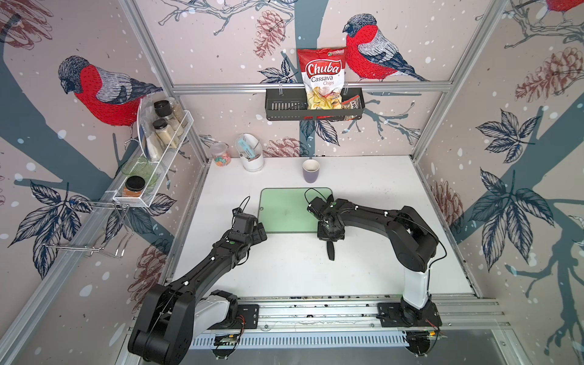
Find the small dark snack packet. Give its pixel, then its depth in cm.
(355, 102), 87.6 cm
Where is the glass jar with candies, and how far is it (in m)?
(221, 152), 1.148 m
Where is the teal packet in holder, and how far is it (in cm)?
(249, 151), 106.1 cm
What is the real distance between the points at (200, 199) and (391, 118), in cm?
102.8
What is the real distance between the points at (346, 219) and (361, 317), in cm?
37.6
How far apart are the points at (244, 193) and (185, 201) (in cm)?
30.7
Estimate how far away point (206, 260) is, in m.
0.55
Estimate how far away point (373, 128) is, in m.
1.16
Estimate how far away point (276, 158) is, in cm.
124.4
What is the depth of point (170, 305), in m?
0.45
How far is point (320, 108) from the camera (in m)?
0.87
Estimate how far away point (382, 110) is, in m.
1.09
